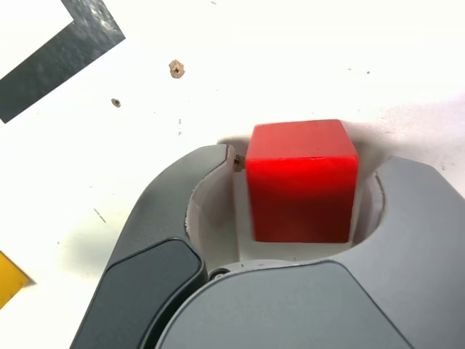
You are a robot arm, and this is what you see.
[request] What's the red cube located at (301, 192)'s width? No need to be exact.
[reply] 4cm.
